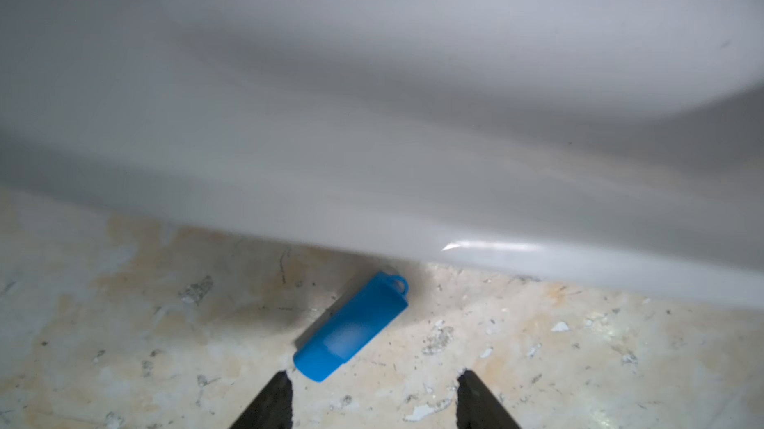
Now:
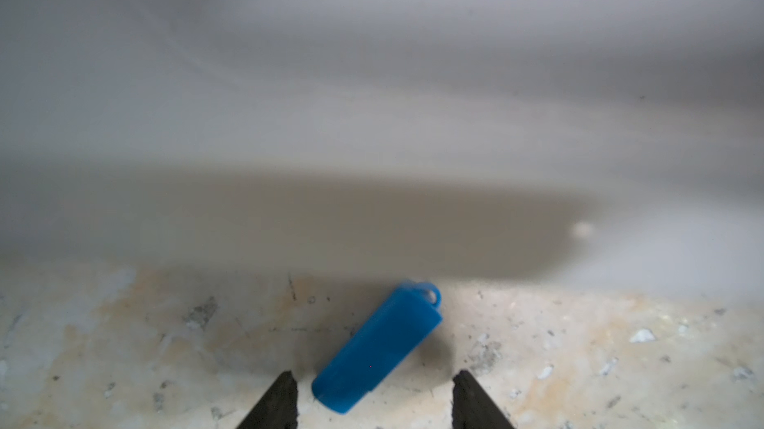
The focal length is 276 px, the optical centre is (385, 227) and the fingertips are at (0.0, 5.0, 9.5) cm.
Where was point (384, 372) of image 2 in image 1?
[357, 348]
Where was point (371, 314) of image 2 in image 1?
[349, 298]
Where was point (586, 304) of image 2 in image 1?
[520, 300]
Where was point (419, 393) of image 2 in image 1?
[384, 367]
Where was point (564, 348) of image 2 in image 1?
[502, 334]
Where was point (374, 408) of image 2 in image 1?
[345, 379]
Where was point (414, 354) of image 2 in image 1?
[383, 333]
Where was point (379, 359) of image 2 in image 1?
[354, 338]
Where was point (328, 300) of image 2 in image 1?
[314, 285]
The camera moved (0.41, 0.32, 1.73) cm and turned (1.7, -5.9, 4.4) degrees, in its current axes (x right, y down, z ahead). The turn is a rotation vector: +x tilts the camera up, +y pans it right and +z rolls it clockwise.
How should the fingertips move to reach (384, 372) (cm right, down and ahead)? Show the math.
Match in image 1: (357, 348)
Lens distortion: small
With the camera's turn undone = (357, 348) rotated by (-1.7, 5.9, -4.4) degrees = (395, 358)
Shift in y = 358 - 372 = -14 px
Pixels from centre = 358 - 227 = 131 px
Depth = (focal length * move down - pixels from centre * move ahead) / shift = (276 * 0.32 - 131 * 1.73) / (-14) = (88.32 - 226.63) / (-14) = -138.31 / (-14) = 9.9 cm
Right of the camera ~ 0.0 cm
Down from the camera ~ 4.9 cm
Offset = (right, down, depth) - fingertips = (0.0, 4.9, 9.9) - (0.0, 5.0, 9.5) = (0.0, -0.1, 0.4) cm
Between the fingers? yes
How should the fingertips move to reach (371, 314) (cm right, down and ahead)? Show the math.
Match in image 1: (349, 298)
Lens distortion: small
With the camera's turn undone = (349, 298) rotated by (-1.7, 5.9, -4.4) degrees = (383, 308)
Shift in x = 383 - 371 = 12 px
Pixels from centre = 383 - 385 = -2 px
Depth = (focal length * move right - pixels from centre * move ahead) / shift = (276 * 0.41 - (-2) * 1.73) / 12 = (113.16 - (-3.46)) / 12 = 116.62 / 12 = 9.7 cm
Right of the camera = (x - centre x) * depth / focal length = (371 - 385) * 9.7 / 276 = -0.5 cm
Down from the camera = (y - centre y) * depth / focal length = (314 - 227) * 9.7 / 276 = 3.1 cm
Offset = (right, down, depth) - fingertips = (-0.5, 3.1, 9.7) - (0.0, 5.0, 9.5) = (-0.5, -1.9, 0.2) cm
Between the fingers? no
